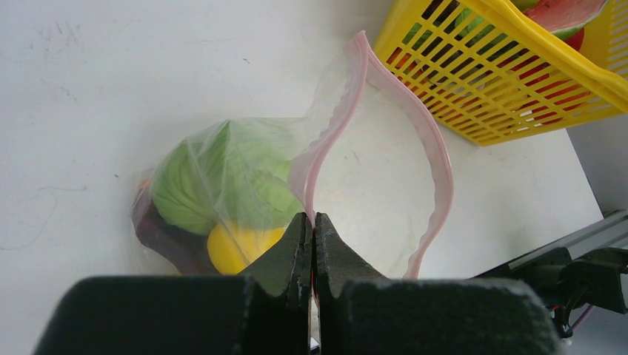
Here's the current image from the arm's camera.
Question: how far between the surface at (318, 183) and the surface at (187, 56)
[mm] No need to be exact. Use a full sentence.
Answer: As the crow flies, the surface at (318, 183) to the surface at (187, 56) is 262mm.

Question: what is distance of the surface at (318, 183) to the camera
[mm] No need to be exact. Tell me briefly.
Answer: The depth of the surface at (318, 183) is 462mm.

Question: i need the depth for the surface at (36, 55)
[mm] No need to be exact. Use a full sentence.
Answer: The surface at (36, 55) has a depth from the camera of 398mm.

